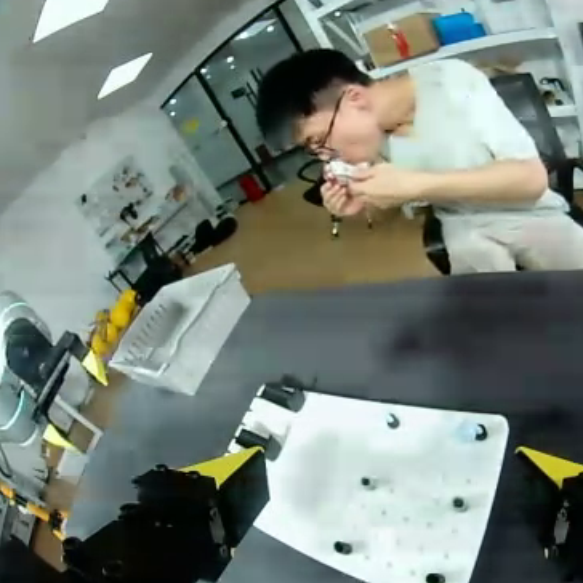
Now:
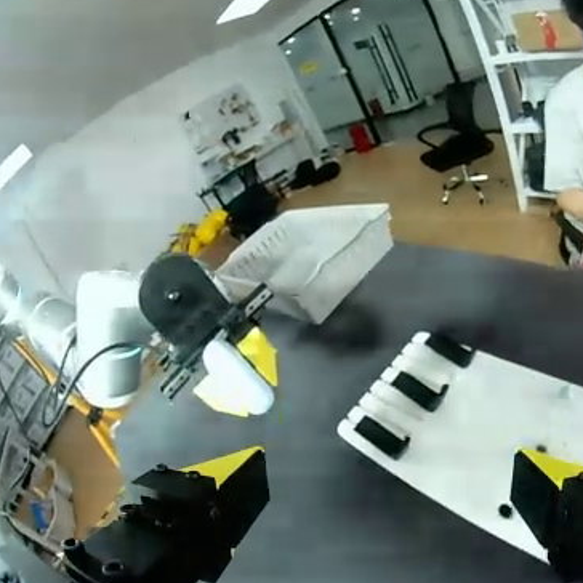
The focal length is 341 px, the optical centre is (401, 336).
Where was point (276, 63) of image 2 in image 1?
[161, 128]
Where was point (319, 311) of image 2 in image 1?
[189, 381]
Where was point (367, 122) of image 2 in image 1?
[255, 170]
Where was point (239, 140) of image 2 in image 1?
[136, 214]
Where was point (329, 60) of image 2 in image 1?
[209, 115]
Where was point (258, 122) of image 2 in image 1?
[152, 192]
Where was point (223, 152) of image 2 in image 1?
[123, 230]
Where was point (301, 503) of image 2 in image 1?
hidden
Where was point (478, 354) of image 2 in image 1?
[306, 395]
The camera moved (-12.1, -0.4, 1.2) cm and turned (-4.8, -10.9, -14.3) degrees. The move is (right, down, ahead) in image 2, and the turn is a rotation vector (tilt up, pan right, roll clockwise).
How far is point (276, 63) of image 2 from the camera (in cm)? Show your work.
Match in image 1: (161, 128)
Lens distortion: too large to triangulate
Depth ~ 333.5 cm
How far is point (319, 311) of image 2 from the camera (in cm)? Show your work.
Match in image 1: (189, 381)
Lens distortion: too large to triangulate
Depth ~ 50.9 cm
